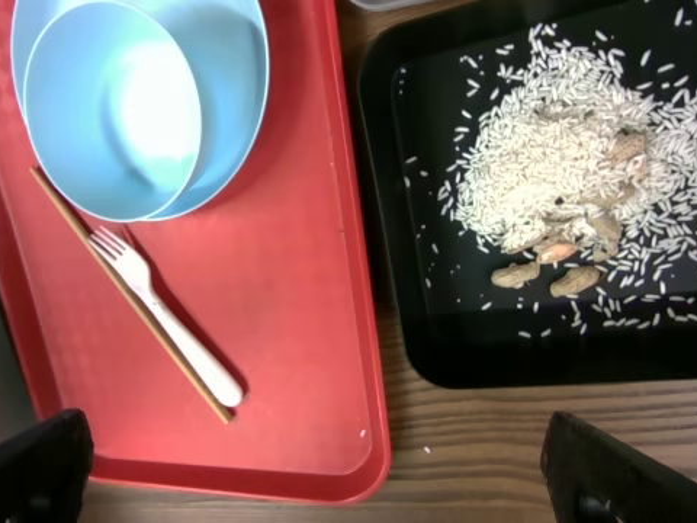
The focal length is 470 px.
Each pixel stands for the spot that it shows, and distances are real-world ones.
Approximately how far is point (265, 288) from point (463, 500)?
194 millimetres

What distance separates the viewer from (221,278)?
12.60 inches

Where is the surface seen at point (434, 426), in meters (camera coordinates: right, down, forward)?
(0.056, 0.107, 0.311)

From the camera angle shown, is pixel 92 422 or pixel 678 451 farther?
pixel 92 422

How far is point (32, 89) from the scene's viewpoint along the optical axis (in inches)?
10.39

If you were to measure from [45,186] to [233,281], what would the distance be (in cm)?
16.1

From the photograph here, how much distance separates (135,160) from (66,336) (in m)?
0.17

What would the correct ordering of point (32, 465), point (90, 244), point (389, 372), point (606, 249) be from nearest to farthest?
point (32, 465), point (606, 249), point (389, 372), point (90, 244)

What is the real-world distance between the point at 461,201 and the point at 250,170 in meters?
0.13

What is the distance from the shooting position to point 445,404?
305 millimetres

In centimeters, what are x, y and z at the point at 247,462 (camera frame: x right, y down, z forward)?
(-7.7, 15.3, 35.3)

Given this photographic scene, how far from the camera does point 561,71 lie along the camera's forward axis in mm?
243

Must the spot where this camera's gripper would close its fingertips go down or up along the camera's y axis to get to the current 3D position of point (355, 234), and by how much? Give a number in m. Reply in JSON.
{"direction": "up", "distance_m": 0.050}

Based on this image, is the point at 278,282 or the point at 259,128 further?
the point at 278,282

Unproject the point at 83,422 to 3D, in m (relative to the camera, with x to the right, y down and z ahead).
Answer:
(-0.052, 0.031, 0.088)

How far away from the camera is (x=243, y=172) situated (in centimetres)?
29.8

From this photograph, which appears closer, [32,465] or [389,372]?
[32,465]

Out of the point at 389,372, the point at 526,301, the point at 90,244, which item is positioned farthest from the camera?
the point at 90,244

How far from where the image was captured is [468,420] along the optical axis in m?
0.30

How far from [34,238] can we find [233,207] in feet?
0.59

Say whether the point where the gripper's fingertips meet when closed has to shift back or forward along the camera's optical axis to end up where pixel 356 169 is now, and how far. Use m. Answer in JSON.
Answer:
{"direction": "forward", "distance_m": 0.175}

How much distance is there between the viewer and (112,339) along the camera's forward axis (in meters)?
0.36

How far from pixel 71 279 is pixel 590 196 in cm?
35.7

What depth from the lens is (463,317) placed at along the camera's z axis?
0.942ft

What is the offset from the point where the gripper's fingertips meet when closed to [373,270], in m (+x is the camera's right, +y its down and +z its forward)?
(0.022, -0.029, 0.197)

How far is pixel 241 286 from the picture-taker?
31.8cm

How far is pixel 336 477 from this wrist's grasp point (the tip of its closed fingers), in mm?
269
